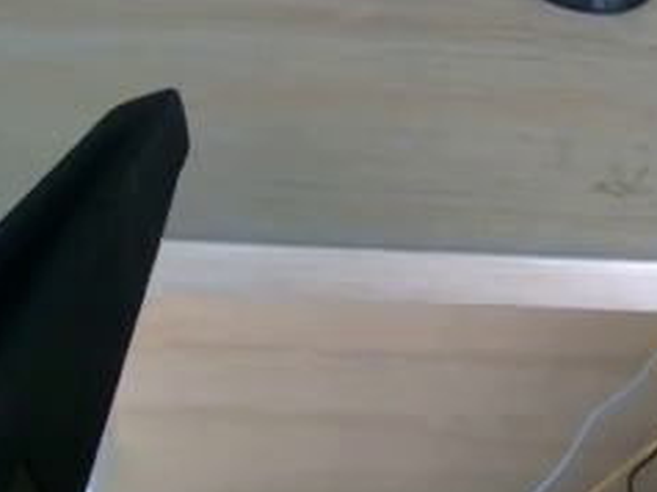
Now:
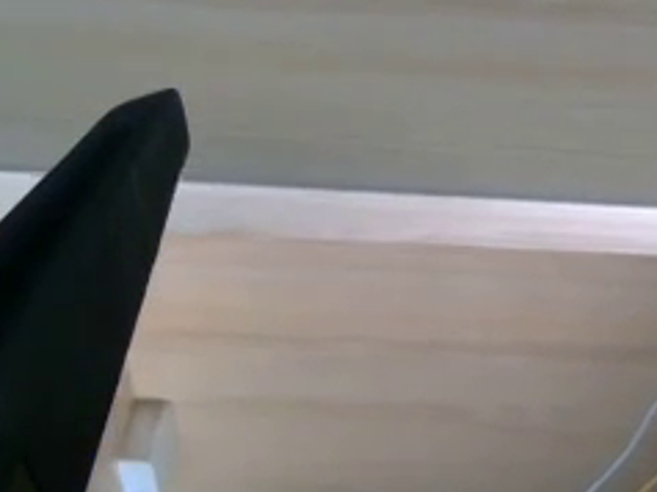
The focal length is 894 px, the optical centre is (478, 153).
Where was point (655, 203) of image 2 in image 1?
[407, 242]
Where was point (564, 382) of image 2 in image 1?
[505, 389]
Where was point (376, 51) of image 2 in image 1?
[151, 72]
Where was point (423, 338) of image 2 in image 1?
[358, 345]
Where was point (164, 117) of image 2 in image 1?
on the gripper
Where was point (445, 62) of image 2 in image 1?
[224, 84]
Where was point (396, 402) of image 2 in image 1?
[334, 409]
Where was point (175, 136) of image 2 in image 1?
on the gripper
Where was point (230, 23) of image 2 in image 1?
out of view
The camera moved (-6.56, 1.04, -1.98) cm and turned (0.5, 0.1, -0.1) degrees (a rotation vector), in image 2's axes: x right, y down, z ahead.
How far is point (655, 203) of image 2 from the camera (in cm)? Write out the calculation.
Match in image 1: (407, 242)
Lens distortion: small
With the camera's turn undone = (407, 242) rotated by (-0.5, -0.1, 0.1) degrees = (405, 250)
Shift in x = 405 - 655 = -250 px
Pixels from centre = 405 - 478 = -73 px
Depth = (focal length * move right - pixels from centre * move ahead) / shift = (894 * (-6.56) - (-73) * (-1.98)) / (-250) = (-5864.64 - 144.54) / (-250) = -6009.18 / (-250) = 24.0 cm
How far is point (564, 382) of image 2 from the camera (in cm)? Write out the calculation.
Match in image 1: (505, 389)
Lens distortion: small
With the camera's turn undone = (505, 389) rotated by (-0.5, -0.1, 0.1) degrees = (503, 397)
Shift in x = 503 - 564 = -61 px
Pixels from centre = 503 - 478 = 25 px
Depth = (focal length * move right - pixels from centre * move ahead) / shift = (894 * (-6.56) - 25 * (-1.98)) / (-61) = (-5864.64 - (-49.5)) / (-61) = -5815.14 / (-61) = 95.3 cm
